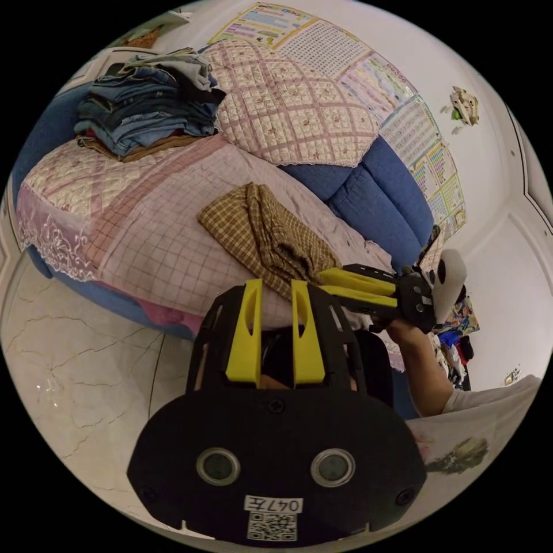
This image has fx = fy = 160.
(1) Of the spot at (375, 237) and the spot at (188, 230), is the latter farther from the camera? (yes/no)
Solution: no
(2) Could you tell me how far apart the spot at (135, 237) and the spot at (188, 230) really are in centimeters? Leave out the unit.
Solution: 12.1
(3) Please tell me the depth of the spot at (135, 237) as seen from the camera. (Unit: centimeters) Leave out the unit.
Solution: 24.7
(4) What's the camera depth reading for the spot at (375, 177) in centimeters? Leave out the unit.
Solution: 103.1
